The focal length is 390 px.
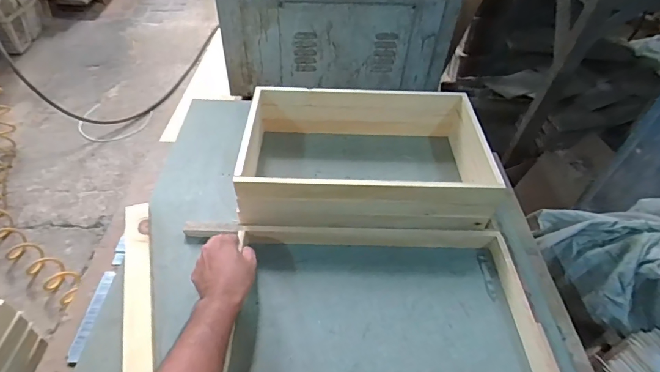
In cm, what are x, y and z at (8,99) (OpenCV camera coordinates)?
(-127.3, -34.3, 153.3)

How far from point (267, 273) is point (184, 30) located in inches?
76.22

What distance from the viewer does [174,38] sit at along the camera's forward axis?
201.8 cm

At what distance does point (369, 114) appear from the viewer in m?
0.77

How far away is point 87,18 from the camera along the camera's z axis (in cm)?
222.5

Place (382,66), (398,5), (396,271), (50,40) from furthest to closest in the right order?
(50,40) → (382,66) → (398,5) → (396,271)

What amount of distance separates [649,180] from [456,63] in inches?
44.02

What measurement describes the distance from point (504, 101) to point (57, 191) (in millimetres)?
1513

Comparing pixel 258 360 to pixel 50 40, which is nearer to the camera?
pixel 258 360

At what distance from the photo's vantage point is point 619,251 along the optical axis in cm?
61.3

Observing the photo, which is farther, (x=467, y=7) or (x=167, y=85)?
(x=167, y=85)

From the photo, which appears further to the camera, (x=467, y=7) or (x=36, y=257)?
(x=467, y=7)

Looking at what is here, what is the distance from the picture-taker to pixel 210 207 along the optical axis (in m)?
0.63

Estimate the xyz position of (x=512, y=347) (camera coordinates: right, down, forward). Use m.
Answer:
(0.229, 0.203, 0.485)

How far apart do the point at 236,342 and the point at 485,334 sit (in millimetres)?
320

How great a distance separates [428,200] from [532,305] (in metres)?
0.20

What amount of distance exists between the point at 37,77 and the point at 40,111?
0.26 metres

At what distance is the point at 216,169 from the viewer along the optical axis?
68.9 cm

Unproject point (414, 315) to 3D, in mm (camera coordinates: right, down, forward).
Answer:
(113, 174, 521)

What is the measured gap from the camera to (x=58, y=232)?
3.739 ft

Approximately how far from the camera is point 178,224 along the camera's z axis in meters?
0.60

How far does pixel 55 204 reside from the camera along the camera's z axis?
120.8cm

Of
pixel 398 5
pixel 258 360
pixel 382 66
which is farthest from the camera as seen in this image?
pixel 382 66
